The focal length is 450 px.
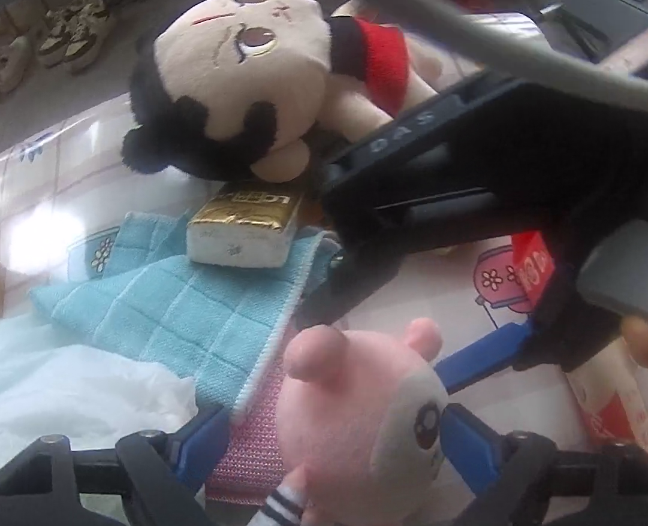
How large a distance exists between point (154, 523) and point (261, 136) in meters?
0.215

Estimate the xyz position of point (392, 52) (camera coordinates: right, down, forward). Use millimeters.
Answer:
(44, -138, 267)

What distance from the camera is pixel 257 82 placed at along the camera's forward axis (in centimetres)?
23.3

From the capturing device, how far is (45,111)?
1.011 meters

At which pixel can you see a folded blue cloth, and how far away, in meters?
(187, 311), 0.221 meters

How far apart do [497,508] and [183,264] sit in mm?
207

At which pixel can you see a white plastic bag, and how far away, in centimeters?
[20, 396], 13.0 centimeters

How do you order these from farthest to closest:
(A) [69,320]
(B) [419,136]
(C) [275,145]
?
(C) [275,145] → (A) [69,320] → (B) [419,136]

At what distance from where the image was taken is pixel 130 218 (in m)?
0.304

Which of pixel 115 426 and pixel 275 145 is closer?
pixel 115 426

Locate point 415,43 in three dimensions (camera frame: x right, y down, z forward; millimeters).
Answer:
(67, -166, 303)

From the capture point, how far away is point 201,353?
21.1cm

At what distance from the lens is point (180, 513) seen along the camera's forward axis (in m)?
0.064

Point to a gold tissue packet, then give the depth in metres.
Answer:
(241, 221), 0.230 metres

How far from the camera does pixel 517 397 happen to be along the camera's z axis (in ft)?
0.756

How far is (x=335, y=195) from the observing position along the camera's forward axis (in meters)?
0.137

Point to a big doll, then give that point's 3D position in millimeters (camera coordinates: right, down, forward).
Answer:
(235,78), at (-49, -103, 231)

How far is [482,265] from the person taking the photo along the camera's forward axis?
0.876 ft

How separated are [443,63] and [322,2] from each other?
91.4 cm

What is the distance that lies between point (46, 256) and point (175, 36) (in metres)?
0.199

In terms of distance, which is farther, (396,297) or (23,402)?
(396,297)

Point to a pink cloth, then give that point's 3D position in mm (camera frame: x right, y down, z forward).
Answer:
(247, 438), at (-37, 83, 200)

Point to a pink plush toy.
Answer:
[361, 402]
